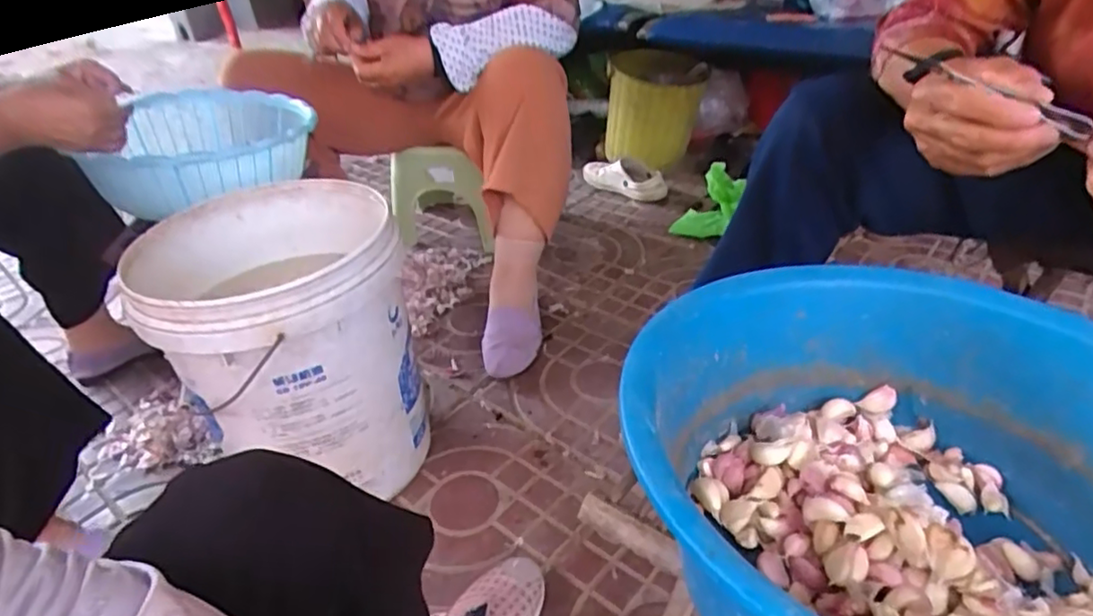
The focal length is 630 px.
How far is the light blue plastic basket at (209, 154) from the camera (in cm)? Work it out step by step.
Edges: (85, 175), (311, 107)
True span ≈ 34.0 cm
Apparent span = sqrt((311 - 85)^2 + (175 - 107)^2) = 236 px
Distance from the camera = focal length * true span / apparent span = 630 * 34.0 / 236 = 90.8 cm
